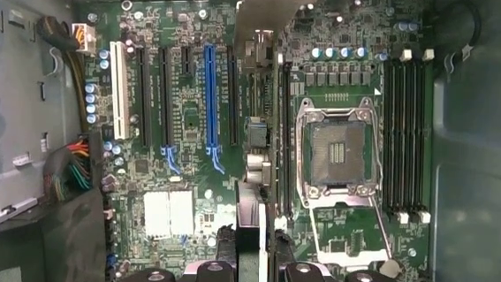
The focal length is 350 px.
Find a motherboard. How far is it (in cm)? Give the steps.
Pixel: (312, 122)
Opposite edges: (102, 130), (430, 130)
Span in pixels = 430 - 102 = 328 px
Physical span ≈ 30.5 cm
Depth = focal length * physical span / span in pixels = 350 * 30.5 / 328 = 32.5 cm
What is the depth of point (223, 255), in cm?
12.3
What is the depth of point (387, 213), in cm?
32.5
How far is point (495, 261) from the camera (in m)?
0.250
